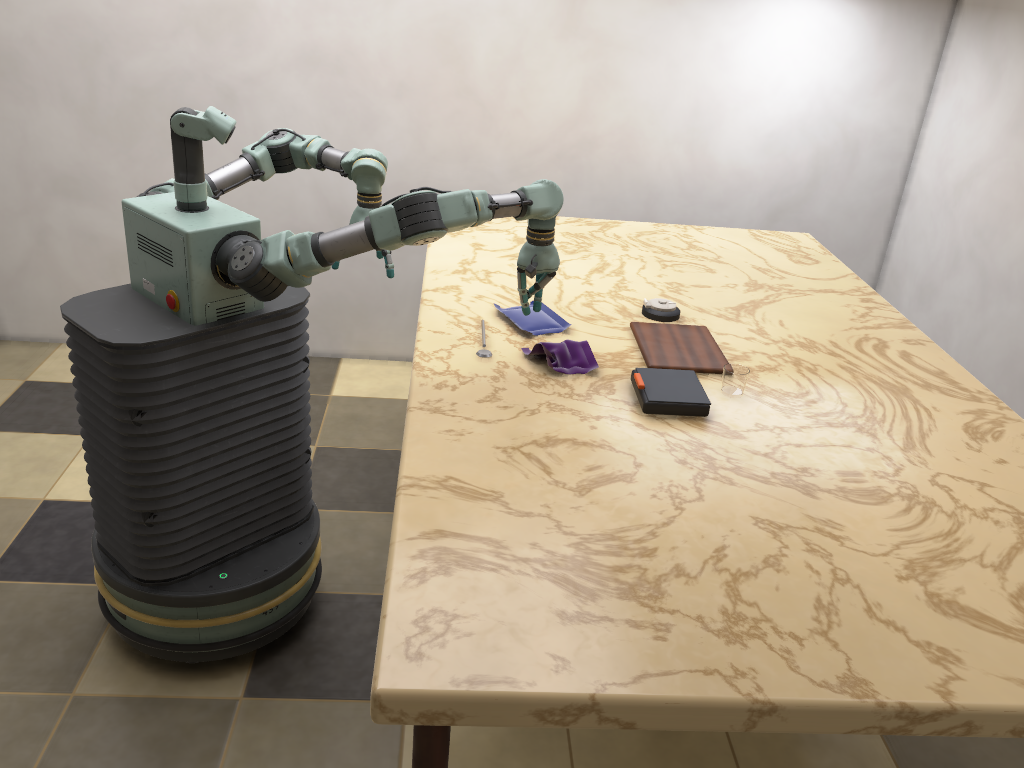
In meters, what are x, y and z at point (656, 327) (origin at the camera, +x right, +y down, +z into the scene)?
(0.360, -0.141, 2.192)

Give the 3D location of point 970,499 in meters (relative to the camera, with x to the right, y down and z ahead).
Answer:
(0.840, 0.212, 1.612)

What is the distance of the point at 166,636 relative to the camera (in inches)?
80.76

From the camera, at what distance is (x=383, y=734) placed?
1.992 meters

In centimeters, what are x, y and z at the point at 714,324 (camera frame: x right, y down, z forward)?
(52.5, -15.4, 228.2)

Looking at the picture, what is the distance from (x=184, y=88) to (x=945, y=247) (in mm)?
2814

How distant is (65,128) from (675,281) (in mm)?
2315

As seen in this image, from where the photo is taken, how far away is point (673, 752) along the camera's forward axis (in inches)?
79.25

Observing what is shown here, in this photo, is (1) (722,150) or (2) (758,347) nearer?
(2) (758,347)

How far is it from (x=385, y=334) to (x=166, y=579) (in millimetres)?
1807

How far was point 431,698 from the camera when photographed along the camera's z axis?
1098 mm

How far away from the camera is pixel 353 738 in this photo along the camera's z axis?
197.6 cm

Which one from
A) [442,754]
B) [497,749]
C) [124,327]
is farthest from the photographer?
[497,749]

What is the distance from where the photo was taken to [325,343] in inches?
144.62

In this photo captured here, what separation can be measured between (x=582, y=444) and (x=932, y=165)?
2353mm

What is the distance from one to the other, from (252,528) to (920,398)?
62.47 inches

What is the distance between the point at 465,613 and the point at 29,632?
1506 mm

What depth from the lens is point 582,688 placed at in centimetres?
112.5

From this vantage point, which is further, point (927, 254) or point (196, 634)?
point (927, 254)

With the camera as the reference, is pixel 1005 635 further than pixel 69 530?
No

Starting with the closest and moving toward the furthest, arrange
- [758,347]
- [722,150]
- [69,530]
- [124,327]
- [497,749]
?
[124,327] < [497,749] < [758,347] < [69,530] < [722,150]

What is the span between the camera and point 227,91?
3204 millimetres

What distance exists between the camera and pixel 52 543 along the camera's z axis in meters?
2.489
